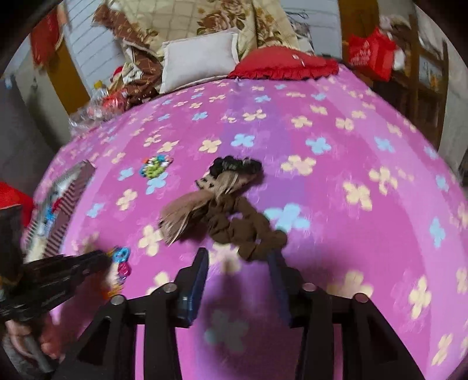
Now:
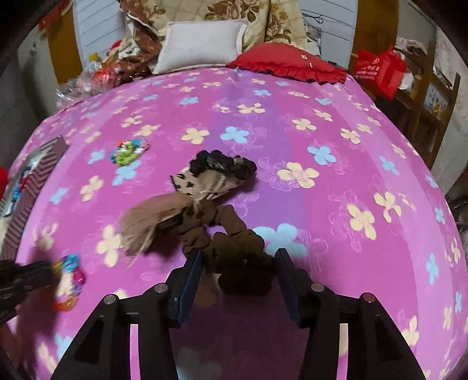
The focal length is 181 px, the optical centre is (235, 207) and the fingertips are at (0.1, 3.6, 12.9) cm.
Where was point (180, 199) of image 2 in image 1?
[205, 194]
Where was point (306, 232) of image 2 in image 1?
[308, 208]
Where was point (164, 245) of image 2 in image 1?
[196, 232]
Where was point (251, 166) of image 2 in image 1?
[257, 165]
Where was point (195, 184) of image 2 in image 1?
[215, 184]
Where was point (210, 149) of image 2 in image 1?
[224, 156]
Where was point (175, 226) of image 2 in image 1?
[203, 215]
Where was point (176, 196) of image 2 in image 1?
[202, 193]
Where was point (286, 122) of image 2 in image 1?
[285, 122]
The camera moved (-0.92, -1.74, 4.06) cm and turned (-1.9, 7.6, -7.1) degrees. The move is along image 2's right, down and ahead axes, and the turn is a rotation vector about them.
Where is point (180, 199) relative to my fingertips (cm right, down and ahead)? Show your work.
Same point in image 1: (205, 194)
Lens distortion: small
Without the rotation = (205, 194) rotated by (1.9, -7.6, 7.1) degrees = (182, 182)
Disparity in y = 182 − 199 = -17 px
Pixels from centre = 182 − 207 = -25 px
Depth = (focal length × move down − pixels from centre × move ahead) / disparity = (181 × (-1.74) − (-25) × 4.06) / (-17) = (-314.94 − (-101.5)) / (-17) = -213.44 / (-17) = 12.6 cm
Right of the camera = (x − centre x) × depth / focal length = (180 − 235) × 12.6 / 181 = -3.8 cm
Down from the camera = (y − centre y) × depth / focal length = (199 − 207) × 12.6 / 181 = -0.6 cm
Offset = (right, down, depth) − fingertips = (-3.8, -0.6, 12.6) − (0.1, 3.6, 12.9) = (-3.9, -4.2, -0.3) cm
Between the fingers? no
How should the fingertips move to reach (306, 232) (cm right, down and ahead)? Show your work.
Same point in image 1: (308, 208)
Lens distortion: small
Without the rotation = (308, 208) rotated by (1.9, -7.6, 7.1) degrees = (281, 209)
Disparity in x = 281 − 306 = -25 px
Pixels from centre = 281 − 235 = 46 px
Depth = (focal length × move right − pixels from centre × move ahead) / disparity = (181 × (-0.92) − 46 × 4.06) / (-25) = (-166.52 − 186.76) / (-25) = -353.28 / (-25) = 14.1 cm
Right of the camera ≈ 6.0 cm
Down from the camera ≈ 2.1 cm
Offset = (right, down, depth) − fingertips = (6.0, 2.1, 14.1) − (0.1, 3.6, 12.9) = (5.9, -1.5, 1.2) cm
Between the fingers? no
